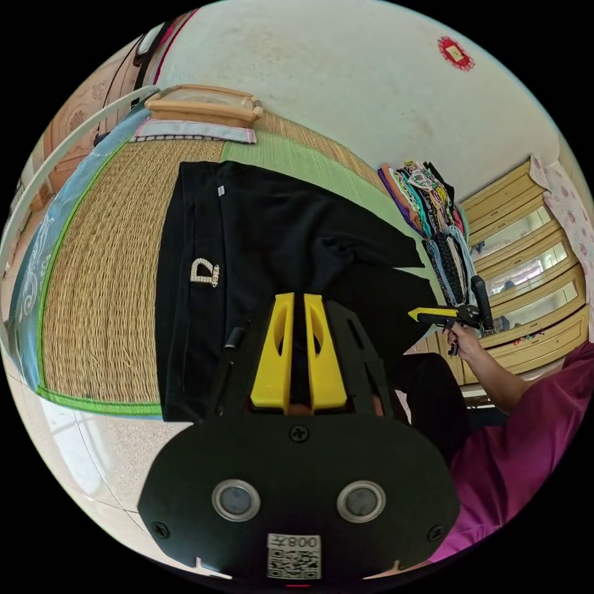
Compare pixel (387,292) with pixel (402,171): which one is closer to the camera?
Pixel (387,292).

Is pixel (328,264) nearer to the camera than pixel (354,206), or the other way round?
Pixel (328,264).

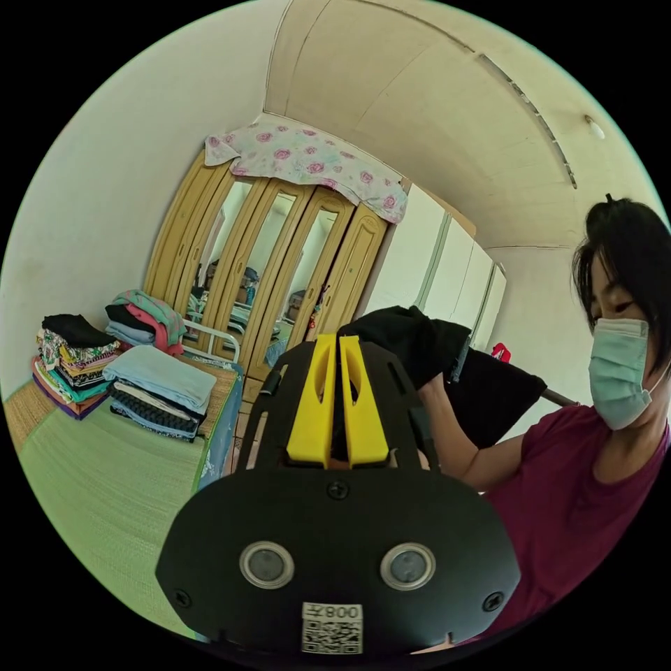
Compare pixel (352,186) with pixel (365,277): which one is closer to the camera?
Pixel (352,186).

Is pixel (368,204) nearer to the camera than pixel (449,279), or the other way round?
Pixel (368,204).

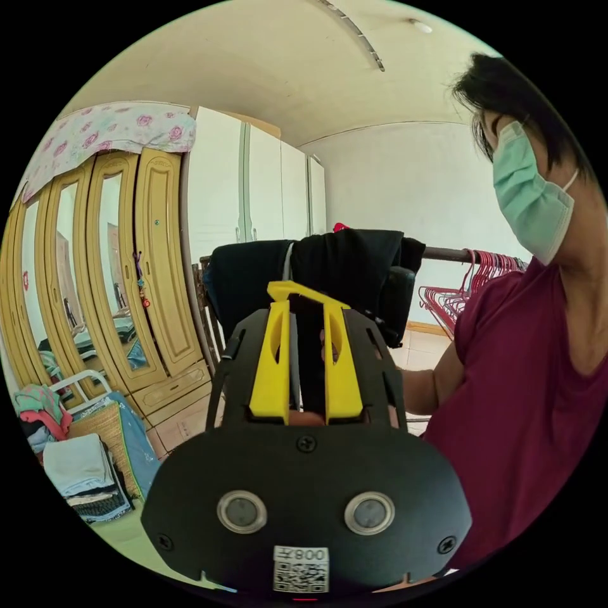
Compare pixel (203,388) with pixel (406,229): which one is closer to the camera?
Pixel (203,388).

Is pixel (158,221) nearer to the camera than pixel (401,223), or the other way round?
Pixel (158,221).

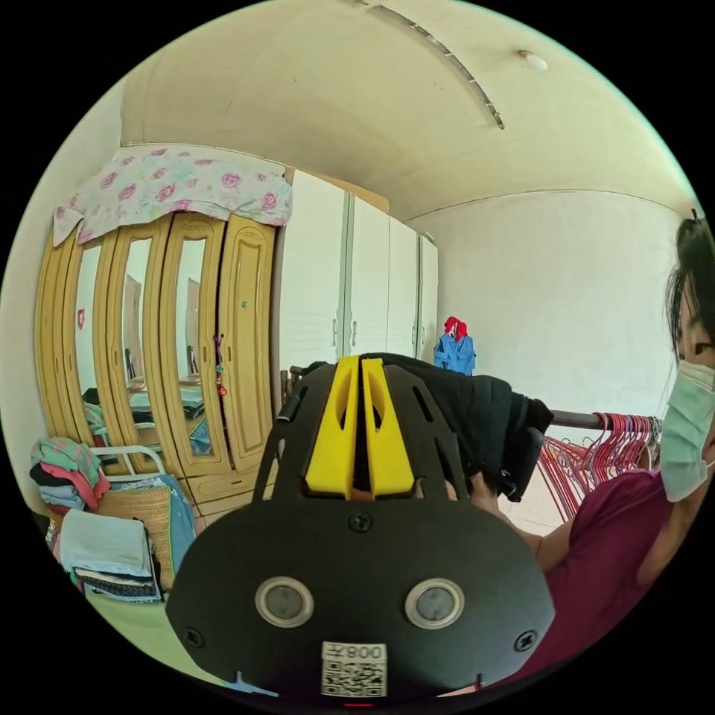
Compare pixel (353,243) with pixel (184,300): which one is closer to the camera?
Pixel (184,300).

